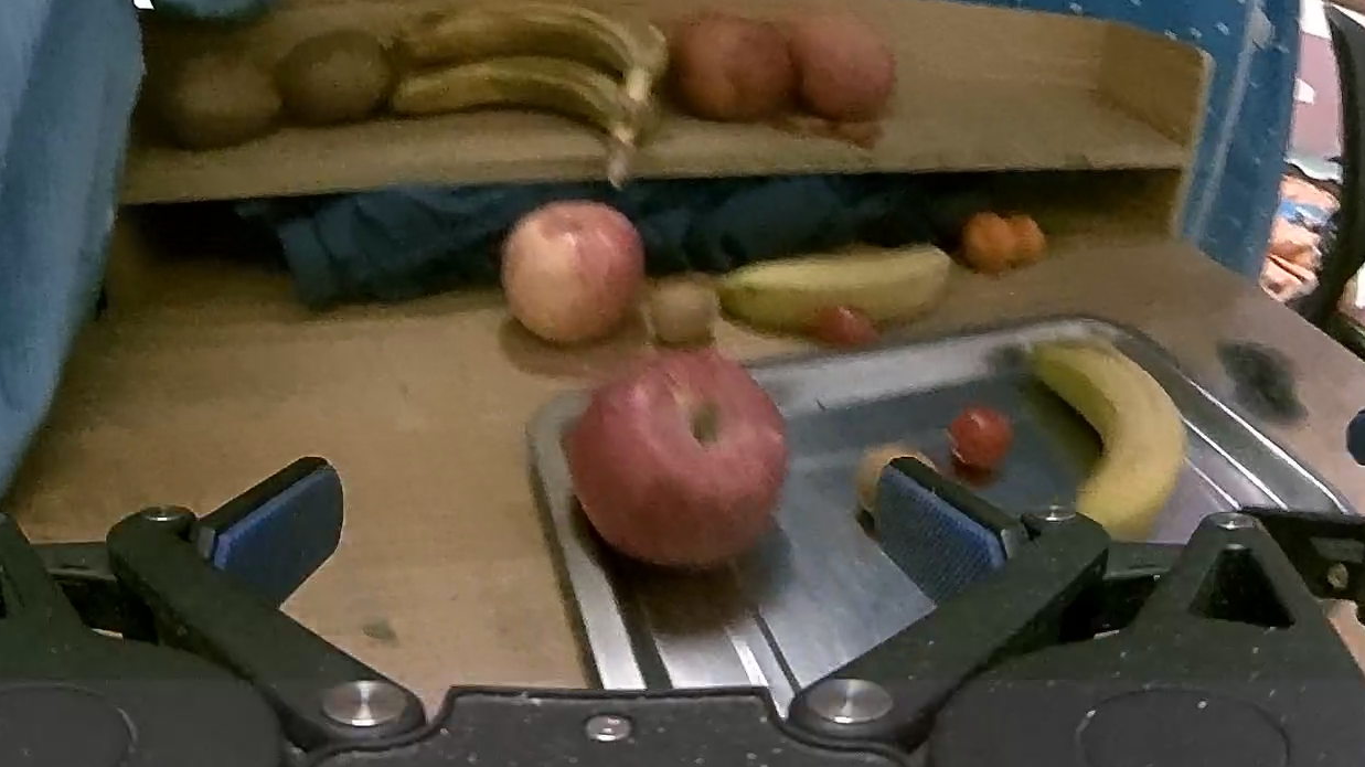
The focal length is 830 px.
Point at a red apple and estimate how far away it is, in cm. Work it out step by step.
Position in the image: (675, 449)
Opposite edges: (588, 519), (776, 407)
Size in the image = √((776 − 588)² + (519 − 407)²) = 219 px
True size ≈ 6.4 cm
Depth = focal length × true size ÷ size in the image = 830 × 6.4 ÷ 219 = 24.3 cm
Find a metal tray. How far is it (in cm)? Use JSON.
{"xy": [817, 594], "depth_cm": 23.2}
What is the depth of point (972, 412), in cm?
28.6
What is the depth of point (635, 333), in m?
0.37
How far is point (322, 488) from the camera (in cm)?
12.8
